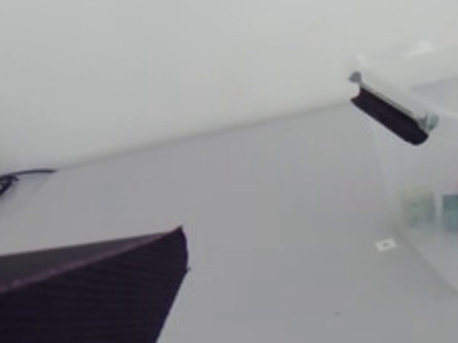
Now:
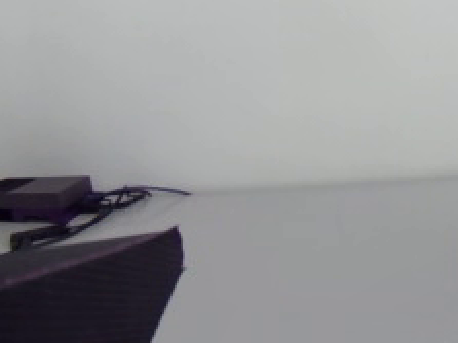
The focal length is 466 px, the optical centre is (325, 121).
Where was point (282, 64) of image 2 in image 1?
[120, 22]
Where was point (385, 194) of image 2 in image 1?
[245, 142]
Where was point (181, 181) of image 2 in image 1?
[44, 159]
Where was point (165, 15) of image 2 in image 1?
out of view
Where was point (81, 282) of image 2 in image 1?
on the gripper
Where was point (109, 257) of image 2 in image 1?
on the gripper
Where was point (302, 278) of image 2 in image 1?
hidden
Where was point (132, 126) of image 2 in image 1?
out of view
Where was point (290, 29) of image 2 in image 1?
out of view
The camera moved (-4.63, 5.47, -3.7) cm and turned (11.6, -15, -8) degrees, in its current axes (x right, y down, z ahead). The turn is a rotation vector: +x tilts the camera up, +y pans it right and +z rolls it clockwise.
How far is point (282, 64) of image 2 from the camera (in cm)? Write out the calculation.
Same point in image 1: (120, 22)
Lens distortion: too large to triangulate
Depth: about 77.8 cm
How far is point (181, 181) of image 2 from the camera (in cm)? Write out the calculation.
Same point in image 1: (44, 159)
Lens distortion: too large to triangulate
Depth: about 83.0 cm
